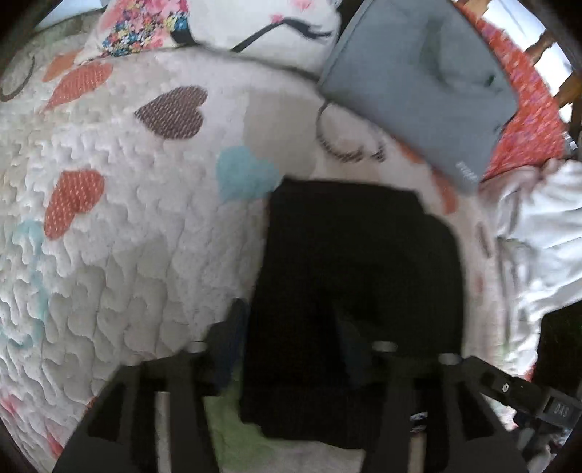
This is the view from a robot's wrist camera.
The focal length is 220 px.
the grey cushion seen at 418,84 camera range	8.8in
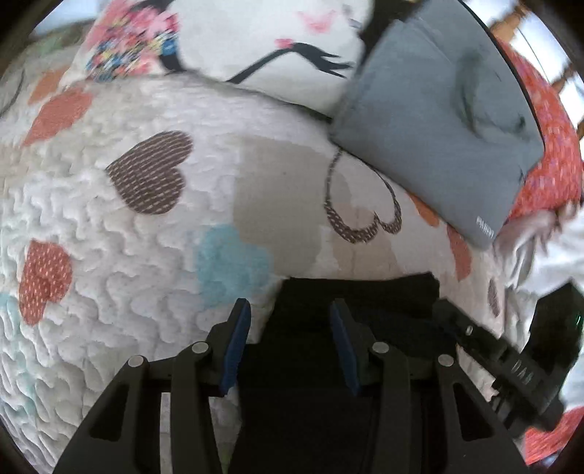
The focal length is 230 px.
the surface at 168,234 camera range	5.3in
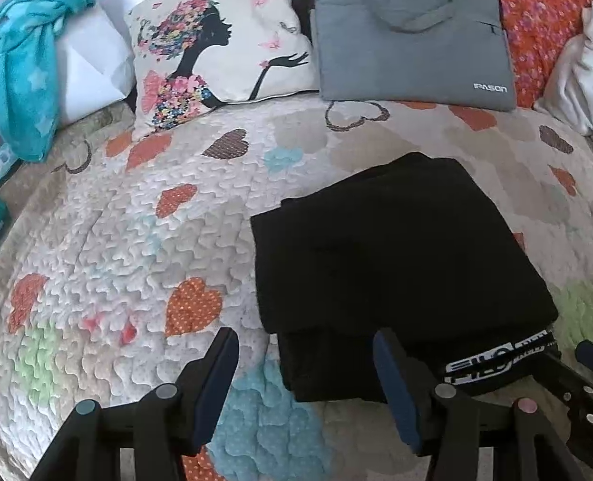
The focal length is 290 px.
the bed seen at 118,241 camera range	12.3in
